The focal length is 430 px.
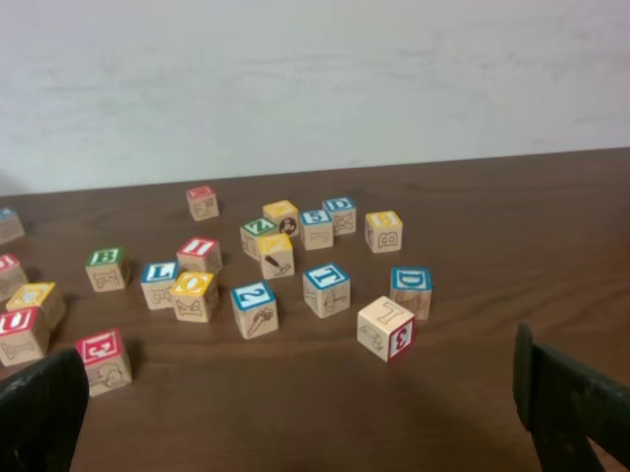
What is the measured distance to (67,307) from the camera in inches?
14.90

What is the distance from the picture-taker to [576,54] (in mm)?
576

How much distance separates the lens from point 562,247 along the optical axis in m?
0.429

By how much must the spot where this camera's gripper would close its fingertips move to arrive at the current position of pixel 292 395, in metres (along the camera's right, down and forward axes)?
(-0.012, 0.074, 0.195)

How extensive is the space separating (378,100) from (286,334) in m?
0.373

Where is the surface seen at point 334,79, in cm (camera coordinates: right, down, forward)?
(2.5, -20.7, 56.1)

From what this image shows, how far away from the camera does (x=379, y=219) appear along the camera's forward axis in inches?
16.93

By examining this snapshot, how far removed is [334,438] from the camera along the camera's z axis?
262 millimetres

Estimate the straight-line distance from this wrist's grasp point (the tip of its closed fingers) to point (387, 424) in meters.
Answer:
0.200

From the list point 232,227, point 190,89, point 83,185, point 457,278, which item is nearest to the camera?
point 457,278

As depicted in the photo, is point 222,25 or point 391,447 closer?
point 391,447

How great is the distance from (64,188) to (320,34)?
16.46 inches

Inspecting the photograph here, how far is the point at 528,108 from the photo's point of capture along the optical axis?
607 millimetres

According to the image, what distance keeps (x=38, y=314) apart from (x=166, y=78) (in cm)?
34.0

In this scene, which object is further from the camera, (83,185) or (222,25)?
(83,185)

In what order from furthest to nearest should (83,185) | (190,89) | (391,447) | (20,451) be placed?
(83,185) > (190,89) > (391,447) > (20,451)

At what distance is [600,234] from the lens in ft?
1.468

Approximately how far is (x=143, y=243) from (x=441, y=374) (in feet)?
1.113

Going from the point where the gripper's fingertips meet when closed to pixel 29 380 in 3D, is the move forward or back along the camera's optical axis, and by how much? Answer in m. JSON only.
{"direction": "back", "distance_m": 0.020}

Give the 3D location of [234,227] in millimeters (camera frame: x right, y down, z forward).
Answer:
(-94, -10, 490)

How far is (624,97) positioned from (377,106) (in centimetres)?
35.4

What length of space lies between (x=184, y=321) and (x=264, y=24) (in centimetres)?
37.4

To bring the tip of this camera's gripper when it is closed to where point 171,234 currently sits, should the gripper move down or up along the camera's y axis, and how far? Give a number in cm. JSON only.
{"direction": "up", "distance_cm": 3.7}

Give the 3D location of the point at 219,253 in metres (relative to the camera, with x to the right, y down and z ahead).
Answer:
(-0.092, 0.017, 0.407)

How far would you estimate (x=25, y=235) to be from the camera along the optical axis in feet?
1.631

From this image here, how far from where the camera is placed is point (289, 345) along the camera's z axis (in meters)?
0.329
